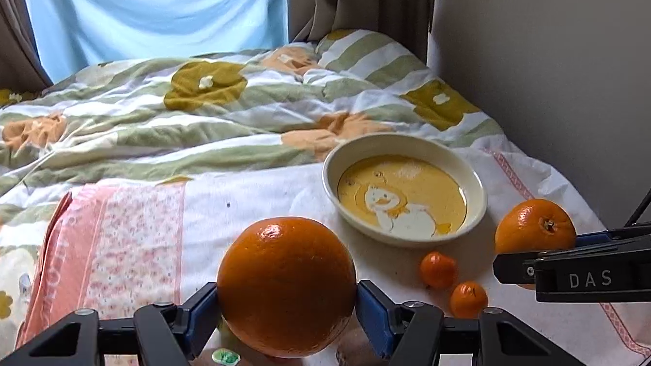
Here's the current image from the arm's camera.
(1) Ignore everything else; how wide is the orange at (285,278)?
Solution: 2.1 inches
